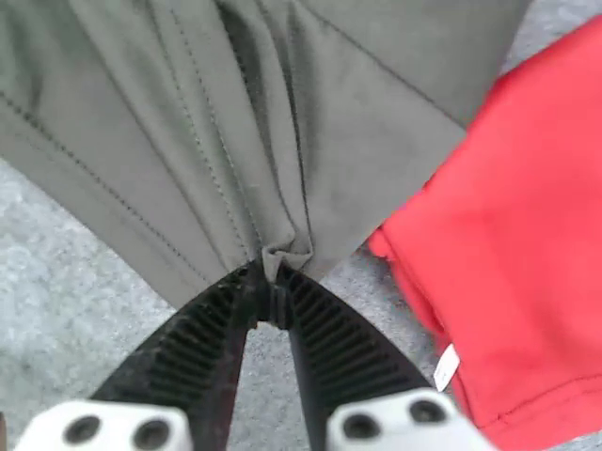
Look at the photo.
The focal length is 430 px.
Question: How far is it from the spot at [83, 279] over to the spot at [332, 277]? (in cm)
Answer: 10.1 centimeters

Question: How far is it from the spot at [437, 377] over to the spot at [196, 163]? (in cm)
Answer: 12.6 centimeters

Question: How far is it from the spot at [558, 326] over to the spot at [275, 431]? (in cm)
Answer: 13.9 centimeters

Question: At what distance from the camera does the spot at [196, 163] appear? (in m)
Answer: 0.150 meters

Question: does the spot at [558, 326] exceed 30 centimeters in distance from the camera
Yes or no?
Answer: No

